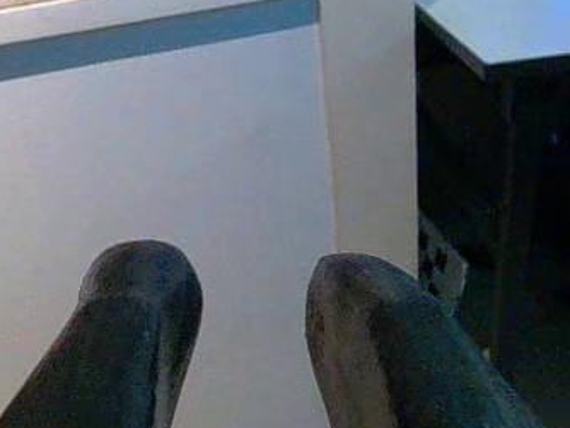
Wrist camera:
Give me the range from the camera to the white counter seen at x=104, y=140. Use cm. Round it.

approx. 77 cm

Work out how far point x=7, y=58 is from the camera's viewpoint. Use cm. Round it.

approx. 72 cm

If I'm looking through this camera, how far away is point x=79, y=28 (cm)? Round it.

approx. 69 cm

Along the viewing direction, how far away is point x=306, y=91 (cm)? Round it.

approx. 75 cm

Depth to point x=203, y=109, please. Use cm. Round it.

approx. 76 cm

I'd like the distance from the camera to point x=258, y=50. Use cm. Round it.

approx. 73 cm

